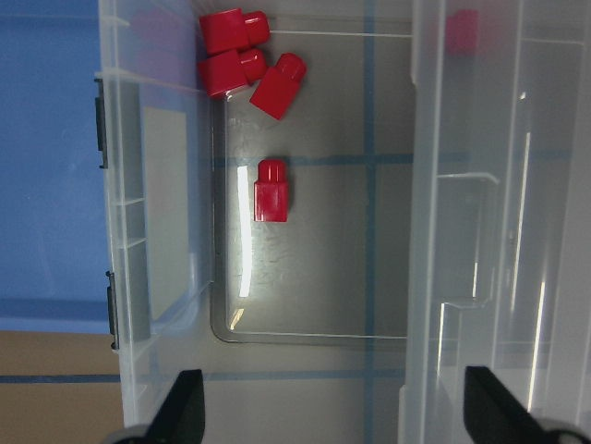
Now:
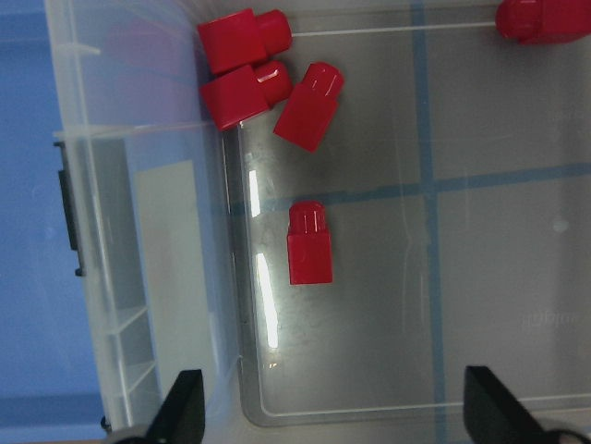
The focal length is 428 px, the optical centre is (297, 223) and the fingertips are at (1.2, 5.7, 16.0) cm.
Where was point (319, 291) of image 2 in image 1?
[278, 233]
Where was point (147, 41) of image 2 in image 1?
[160, 23]
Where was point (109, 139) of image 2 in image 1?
[130, 81]
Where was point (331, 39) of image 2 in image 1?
[301, 37]
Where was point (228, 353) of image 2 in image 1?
[202, 276]
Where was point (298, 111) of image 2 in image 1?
[270, 88]
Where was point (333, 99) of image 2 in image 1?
[298, 82]
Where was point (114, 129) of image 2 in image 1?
[135, 75]
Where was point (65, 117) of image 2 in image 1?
[104, 61]
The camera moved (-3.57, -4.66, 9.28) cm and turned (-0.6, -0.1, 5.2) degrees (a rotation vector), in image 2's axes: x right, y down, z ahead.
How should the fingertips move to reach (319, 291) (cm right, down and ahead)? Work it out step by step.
Match in image 1: (278, 233)
Lens distortion: small
Without the rotation = (278, 233) rotated by (0.6, 0.1, -5.2) degrees = (280, 230)
Shift in y = 230 − 291 = -61 px
Pixels from centre = 230 − 223 = 7 px
Depth = (focal length × move down − pixels from centre × move ahead) ÷ shift = (428 × (-4.66) − 7 × 9.28) ÷ (-61) = (-1994.48 − 64.96) ÷ (-61) = -2059.44 ÷ (-61) = 33.8 cm
Right of the camera = (x − centre x) × depth ÷ focal length = (319 − 297) × 33.8 ÷ 428 = 1.7 cm
Down from the camera = (y − centre y) × depth ÷ focal length = (291 − 223) × 33.8 ÷ 428 = 5.4 cm
Offset = (right, down, depth) − fingertips = (1.7, 5.4, 33.8) − (1.2, 5.7, 16.0) = (0.5, -0.3, 17.8) cm
Between the fingers? no
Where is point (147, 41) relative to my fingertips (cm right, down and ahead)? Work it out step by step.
Match in image 1: (160, 23)
Lens distortion: small
Without the rotation = (160, 23) rotated by (0.6, 0.1, -5.2) degrees = (142, 31)
Shift in y = 31 − 41 = -10 px
Pixels from centre = 31 − 223 = -192 px
Depth = (focal length × move down − pixels from centre × move ahead) ÷ shift = (428 × (-4.66) − (-192) × 9.28) ÷ (-10) = (-1994.48 − (-1781.76)) ÷ (-10) = -212.72 ÷ (-10) = 21.3 cm
Right of the camera = (x − centre x) × depth ÷ focal length = (147 − 297) × 21.3 ÷ 428 = -7.5 cm
Down from the camera = (y − centre y) × depth ÷ focal length = (41 − 223) × 21.3 ÷ 428 = -9.1 cm
Offset = (right, down, depth) − fingertips = (-7.5, -9.1, 21.3) − (1.2, 5.7, 16.0) = (-8.7, -14.8, 5.3) cm
Between the fingers? no
